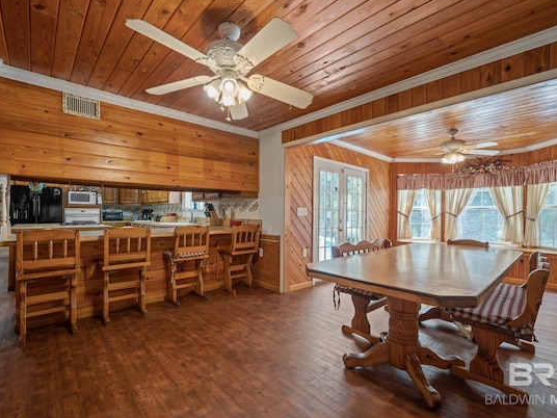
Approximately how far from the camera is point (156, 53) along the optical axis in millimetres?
2149

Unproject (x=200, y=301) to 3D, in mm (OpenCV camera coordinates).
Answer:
(-1030, 1213, 3522)

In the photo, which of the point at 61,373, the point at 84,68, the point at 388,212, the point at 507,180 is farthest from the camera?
the point at 388,212

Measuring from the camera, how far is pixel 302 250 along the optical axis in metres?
4.22

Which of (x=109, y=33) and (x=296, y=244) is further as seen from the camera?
(x=296, y=244)

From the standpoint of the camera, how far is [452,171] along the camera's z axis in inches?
221

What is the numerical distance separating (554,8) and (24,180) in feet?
15.0

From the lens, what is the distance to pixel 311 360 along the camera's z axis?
2119 millimetres

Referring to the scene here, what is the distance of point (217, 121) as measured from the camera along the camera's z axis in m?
3.77

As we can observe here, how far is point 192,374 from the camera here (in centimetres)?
193

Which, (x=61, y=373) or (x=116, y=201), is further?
(x=116, y=201)

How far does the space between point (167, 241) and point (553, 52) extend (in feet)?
13.3

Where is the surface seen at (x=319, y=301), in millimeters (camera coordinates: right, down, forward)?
(552, 1235, 3574)

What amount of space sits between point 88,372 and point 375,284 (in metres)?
2.11

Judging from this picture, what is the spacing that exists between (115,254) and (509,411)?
3.48 meters

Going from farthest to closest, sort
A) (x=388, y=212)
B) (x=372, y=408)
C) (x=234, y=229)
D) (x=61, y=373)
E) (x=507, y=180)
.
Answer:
(x=388, y=212)
(x=507, y=180)
(x=234, y=229)
(x=61, y=373)
(x=372, y=408)

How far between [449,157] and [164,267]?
418 cm

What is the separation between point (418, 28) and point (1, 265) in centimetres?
790

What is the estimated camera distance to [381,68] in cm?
233

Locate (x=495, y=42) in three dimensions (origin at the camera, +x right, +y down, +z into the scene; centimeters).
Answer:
(160, -123, 196)

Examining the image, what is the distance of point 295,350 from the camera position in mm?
2261

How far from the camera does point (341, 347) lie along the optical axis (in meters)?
2.32
